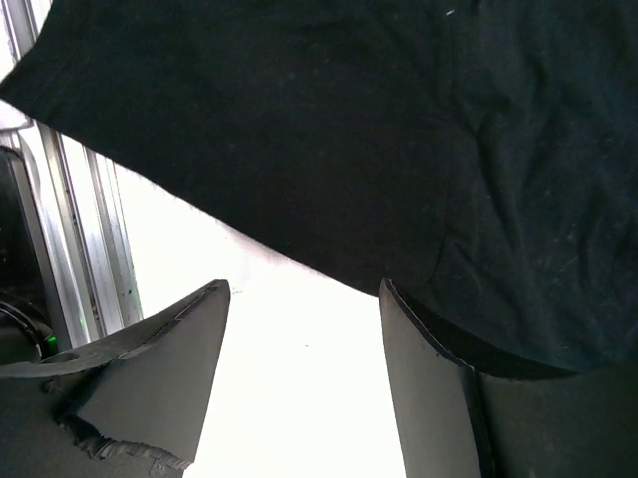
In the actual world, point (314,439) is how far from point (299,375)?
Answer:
4.4 centimetres
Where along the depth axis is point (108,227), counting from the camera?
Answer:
19.6 centimetres
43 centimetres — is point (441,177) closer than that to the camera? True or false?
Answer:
true
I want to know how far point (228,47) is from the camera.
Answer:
18.2 centimetres
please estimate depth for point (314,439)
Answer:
23.4 centimetres
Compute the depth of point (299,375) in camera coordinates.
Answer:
22.4 centimetres
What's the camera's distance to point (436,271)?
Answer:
21.9 centimetres
